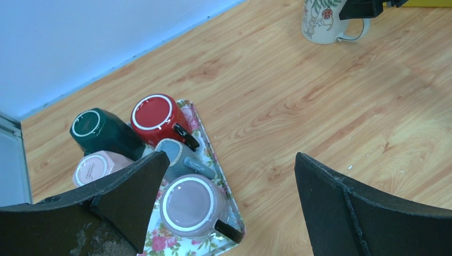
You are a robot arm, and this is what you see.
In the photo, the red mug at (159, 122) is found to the left of the gripper.
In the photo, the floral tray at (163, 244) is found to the left of the gripper.
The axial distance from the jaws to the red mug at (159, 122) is 6 inches.
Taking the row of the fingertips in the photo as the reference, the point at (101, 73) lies above it.
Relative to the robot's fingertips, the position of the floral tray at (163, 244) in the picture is lower.
